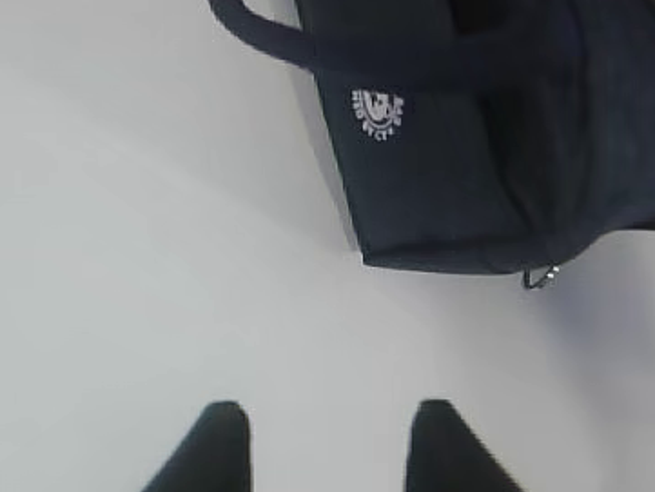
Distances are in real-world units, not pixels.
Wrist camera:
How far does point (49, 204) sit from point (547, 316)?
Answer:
It comes to 22.8 centimeters.
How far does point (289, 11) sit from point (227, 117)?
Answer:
It comes to 5.4 centimeters.
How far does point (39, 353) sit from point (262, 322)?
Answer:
It comes to 9.3 centimeters.
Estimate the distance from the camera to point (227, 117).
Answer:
Somewhere near 38.5 centimeters.
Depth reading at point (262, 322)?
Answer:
I'd estimate 38.7 centimeters.
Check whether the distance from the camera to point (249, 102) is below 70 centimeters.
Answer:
Yes.
